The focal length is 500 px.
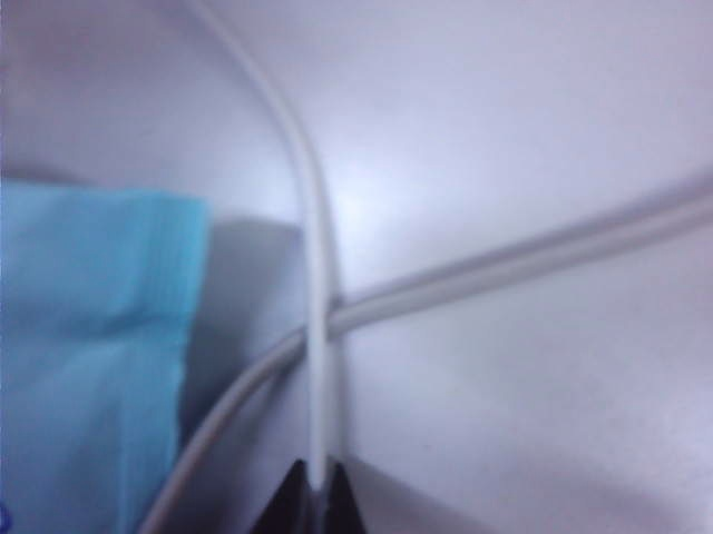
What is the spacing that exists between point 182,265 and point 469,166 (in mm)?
58

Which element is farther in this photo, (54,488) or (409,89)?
(409,89)

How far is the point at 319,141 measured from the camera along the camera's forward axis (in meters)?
0.109

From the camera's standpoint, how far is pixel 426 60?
0.340 ft

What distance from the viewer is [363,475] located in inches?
4.26

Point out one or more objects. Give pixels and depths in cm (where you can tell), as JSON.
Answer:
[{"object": "thicker white cable", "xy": [524, 261]}, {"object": "blue packet", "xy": [95, 356], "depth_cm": 8.5}, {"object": "thin white Type-C charging cable", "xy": [318, 335]}]

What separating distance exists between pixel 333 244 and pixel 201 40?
55mm

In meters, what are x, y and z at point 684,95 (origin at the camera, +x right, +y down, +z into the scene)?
(0.059, -0.032, 0.094)

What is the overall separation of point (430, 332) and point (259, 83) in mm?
66

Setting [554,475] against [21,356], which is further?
[554,475]

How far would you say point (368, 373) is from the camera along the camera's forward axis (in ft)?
0.353

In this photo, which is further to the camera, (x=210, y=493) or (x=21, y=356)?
(x=210, y=493)

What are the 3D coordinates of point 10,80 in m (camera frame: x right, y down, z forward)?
(-0.088, -0.046, 0.125)

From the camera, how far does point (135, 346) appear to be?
0.088 m

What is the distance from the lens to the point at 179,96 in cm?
11.6

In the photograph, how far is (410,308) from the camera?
0.344 ft

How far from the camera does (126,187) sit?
0.390ft

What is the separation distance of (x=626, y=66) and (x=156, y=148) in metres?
0.100
